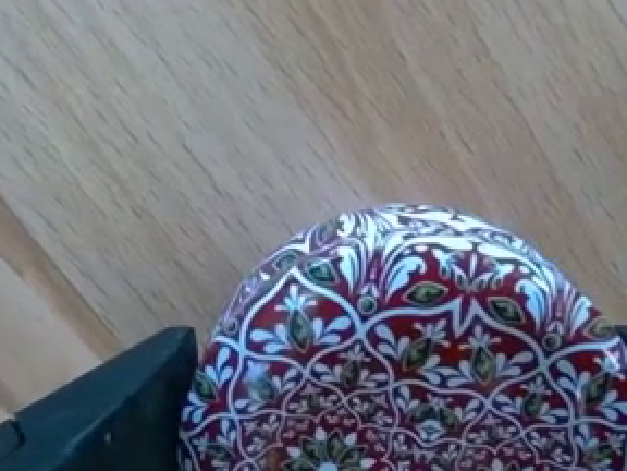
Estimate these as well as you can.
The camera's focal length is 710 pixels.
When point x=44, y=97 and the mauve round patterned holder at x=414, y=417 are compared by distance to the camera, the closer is the mauve round patterned holder at x=414, y=417.
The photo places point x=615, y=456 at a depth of 8.3 cm.
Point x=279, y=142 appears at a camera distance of 11.7 cm.
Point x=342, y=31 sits 11.3 cm from the camera.
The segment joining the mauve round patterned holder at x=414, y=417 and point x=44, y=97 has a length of 7.8 cm.
